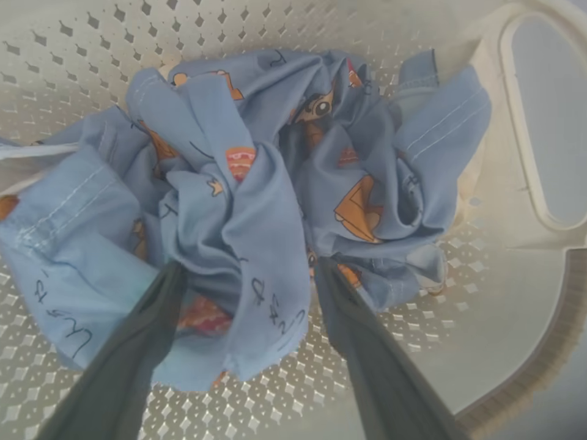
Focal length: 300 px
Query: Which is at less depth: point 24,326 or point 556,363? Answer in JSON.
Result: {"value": "point 24,326"}
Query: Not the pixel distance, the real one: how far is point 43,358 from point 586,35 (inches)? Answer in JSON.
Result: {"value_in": 10.6}
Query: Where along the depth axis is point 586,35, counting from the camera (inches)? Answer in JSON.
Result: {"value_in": 4.9}
